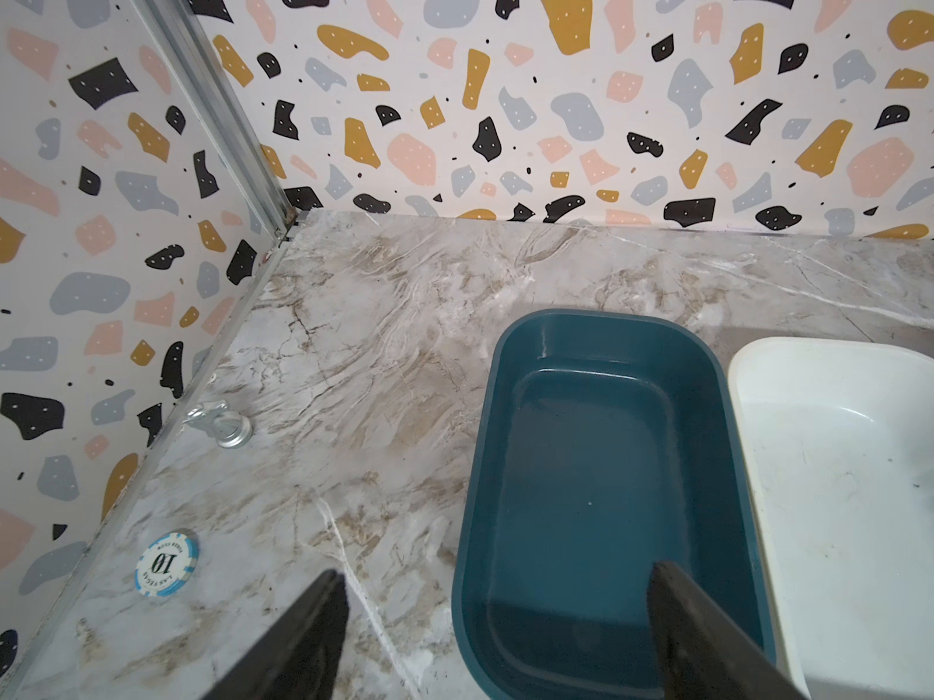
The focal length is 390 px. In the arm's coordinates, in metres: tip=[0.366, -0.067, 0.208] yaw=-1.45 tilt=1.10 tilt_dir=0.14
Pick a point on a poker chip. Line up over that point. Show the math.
Poker chip: at (167, 562)
Going straight down, the gripper lands at: (500, 639)
Gap right in the picture ≈ -0.241 m
Gap up in the picture ≈ 0.044 m
Picture right, in the arm's axes = (cos(yaw), sin(yaw)) = (cos(-1.45), sin(-1.45)) = (0.121, -0.993)
Picture up, in the arm's axes = (-sin(yaw), cos(yaw)) = (0.993, 0.121)
Move = gap right · picture right + gap up · picture up = -0.241 · (0.121, -0.993) + 0.044 · (0.993, 0.121) = (0.015, 0.245) m
New position = tip + move = (0.366, -0.067) + (0.015, 0.245) = (0.381, 0.178) m
Distance to move = √(0.015² + 0.245²) = 0.245 m
Lined up before the move (within 0.02 m)? 0.245 ≥ 0.02, so no
